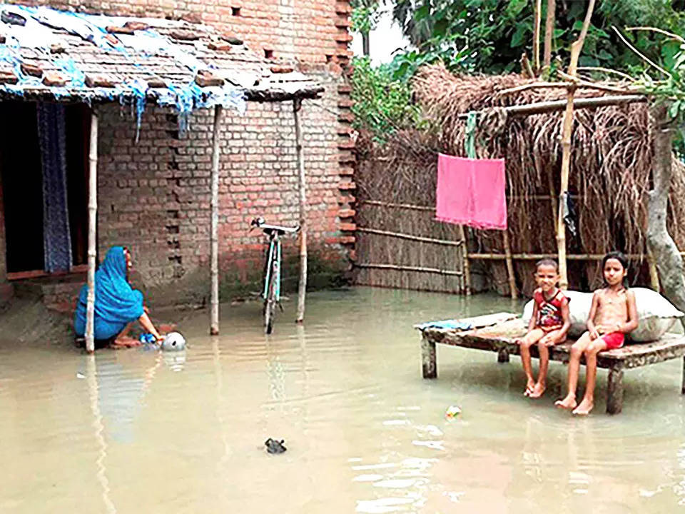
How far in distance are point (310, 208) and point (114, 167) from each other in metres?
2.81

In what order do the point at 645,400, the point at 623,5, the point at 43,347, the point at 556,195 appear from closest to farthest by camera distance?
the point at 645,400, the point at 43,347, the point at 556,195, the point at 623,5

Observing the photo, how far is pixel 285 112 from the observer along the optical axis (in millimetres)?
12560

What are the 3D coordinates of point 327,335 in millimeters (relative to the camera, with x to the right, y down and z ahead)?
(-160, 815, 10202)

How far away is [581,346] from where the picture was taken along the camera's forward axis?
6.88 meters

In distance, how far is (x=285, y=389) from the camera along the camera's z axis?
788cm

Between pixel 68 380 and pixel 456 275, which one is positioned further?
pixel 456 275

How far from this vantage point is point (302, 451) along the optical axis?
620 centimetres

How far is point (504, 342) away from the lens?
290 inches

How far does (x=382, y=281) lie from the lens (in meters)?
13.3

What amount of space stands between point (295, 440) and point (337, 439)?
285 mm

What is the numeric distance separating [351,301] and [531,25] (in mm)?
5437

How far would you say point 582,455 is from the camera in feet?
19.8

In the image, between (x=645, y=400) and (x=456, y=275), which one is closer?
(x=645, y=400)

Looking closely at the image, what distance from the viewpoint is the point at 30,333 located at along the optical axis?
10.1 m

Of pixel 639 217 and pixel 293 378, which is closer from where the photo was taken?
pixel 293 378

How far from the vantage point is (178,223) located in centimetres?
1166

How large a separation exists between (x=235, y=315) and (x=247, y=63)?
2.92 meters

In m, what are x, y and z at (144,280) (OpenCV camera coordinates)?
(-2.30, 0.27, 11.42)

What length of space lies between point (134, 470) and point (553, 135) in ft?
22.7

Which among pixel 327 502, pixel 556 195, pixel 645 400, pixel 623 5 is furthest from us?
pixel 623 5

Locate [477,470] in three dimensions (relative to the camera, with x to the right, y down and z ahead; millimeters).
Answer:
(798, 1263, 5780)

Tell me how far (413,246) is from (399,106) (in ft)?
15.0
